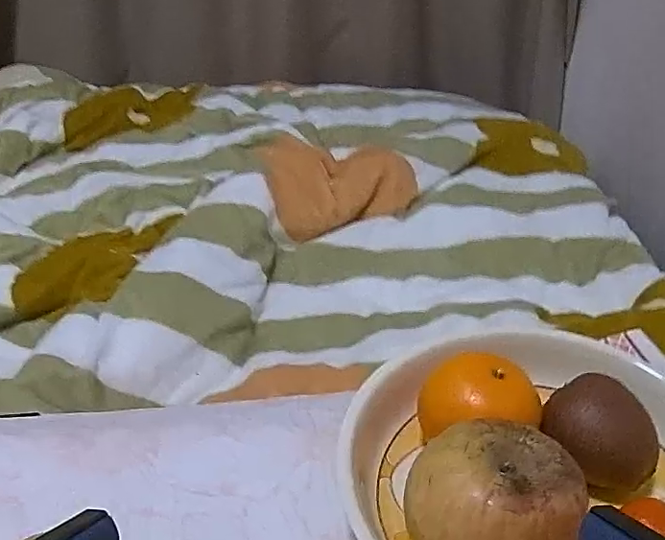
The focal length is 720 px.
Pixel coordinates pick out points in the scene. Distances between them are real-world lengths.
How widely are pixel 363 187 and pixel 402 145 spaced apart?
136 mm

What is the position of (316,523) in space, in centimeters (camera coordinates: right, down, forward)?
(-0.8, 11.4, 31.0)

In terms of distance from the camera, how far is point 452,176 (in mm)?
1011

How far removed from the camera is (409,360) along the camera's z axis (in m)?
0.36

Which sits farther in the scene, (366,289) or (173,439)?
(366,289)

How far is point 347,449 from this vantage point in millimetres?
304

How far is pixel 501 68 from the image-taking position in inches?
57.67

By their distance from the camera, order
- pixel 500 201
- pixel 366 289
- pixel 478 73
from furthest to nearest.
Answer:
pixel 478 73 → pixel 500 201 → pixel 366 289

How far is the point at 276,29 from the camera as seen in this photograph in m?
1.36

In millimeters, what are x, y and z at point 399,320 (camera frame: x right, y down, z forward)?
(68, 51, 722)

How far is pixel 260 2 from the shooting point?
1.33 meters

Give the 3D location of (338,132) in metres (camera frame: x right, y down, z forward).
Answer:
(0.008, -0.215, 1.114)

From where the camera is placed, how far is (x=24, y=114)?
106.4 centimetres

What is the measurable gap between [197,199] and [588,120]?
2.568 ft

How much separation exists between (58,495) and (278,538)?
0.357 ft

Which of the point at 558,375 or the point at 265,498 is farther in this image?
the point at 558,375

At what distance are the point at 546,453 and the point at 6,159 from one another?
3.168ft

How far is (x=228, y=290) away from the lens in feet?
2.39

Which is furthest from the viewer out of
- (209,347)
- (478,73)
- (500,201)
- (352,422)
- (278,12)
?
(478,73)

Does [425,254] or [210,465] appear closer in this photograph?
[210,465]

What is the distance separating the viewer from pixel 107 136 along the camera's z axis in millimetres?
1084

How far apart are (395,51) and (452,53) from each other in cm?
12.6

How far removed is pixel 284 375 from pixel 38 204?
486mm
